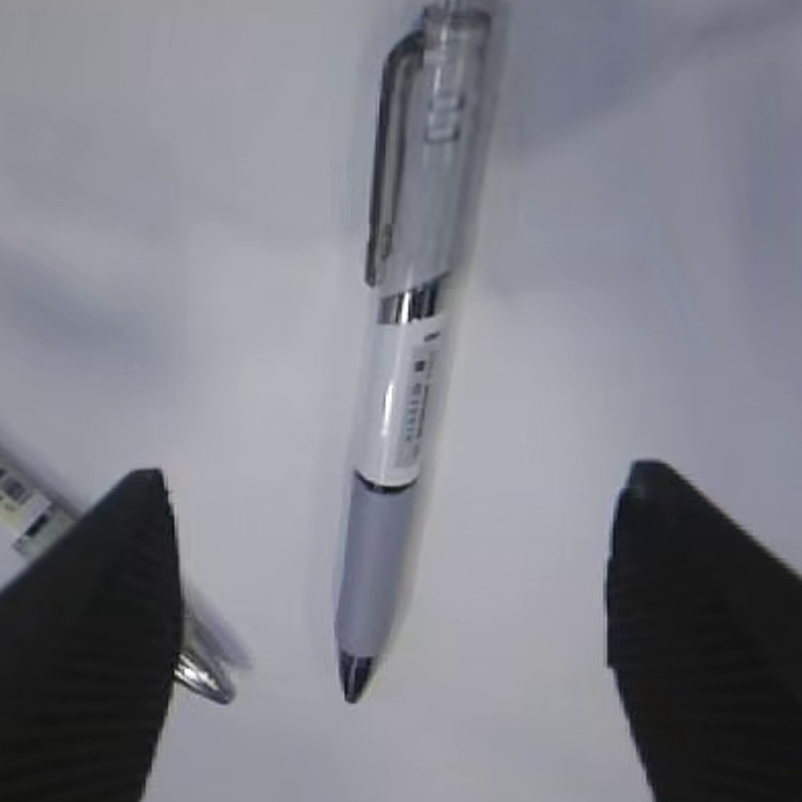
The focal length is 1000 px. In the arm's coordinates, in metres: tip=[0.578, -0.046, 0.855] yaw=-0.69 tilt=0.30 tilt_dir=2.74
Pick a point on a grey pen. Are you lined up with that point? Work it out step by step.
Grey pen: at (425, 148)
Going straight down, the gripper lands at: (477, 267)
Error right in the image ≈ -0.009 m
Error up in the image ≈ 0.022 m
Image right, in the arm's axes = (cos(yaw), sin(yaw)) = (cos(-0.69), sin(-0.69)) = (0.771, -0.637)
Image up, in the arm's axes = (-sin(yaw), cos(yaw)) = (0.637, 0.771)
Move = error right × image right + error up × image up = -0.009 × (0.771, -0.637) + 0.022 × (0.637, 0.771) = (0.007, 0.023) m
Goal = tip + move = (0.578, -0.046) + (0.007, 0.023) = (0.585, -0.023) m
Distance to move = √(0.007² + 0.023²) = 0.024 m
Lined up (within 0.02 m)? 0.024 ≥ 0.02, so no
